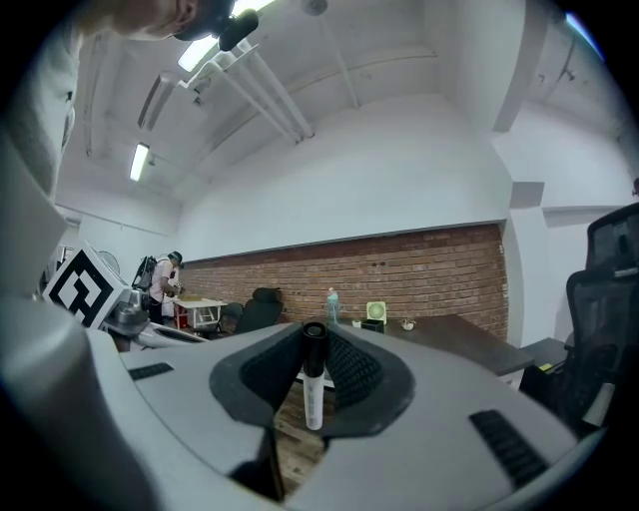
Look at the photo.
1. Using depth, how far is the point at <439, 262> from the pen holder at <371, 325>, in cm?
approximately 82.1cm
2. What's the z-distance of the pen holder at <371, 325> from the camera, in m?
approximately 0.653m
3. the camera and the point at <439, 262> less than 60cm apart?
no
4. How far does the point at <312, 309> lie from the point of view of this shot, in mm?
approximately 1402mm
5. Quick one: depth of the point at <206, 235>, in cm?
approximately 236.3cm
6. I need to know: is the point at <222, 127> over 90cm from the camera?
yes
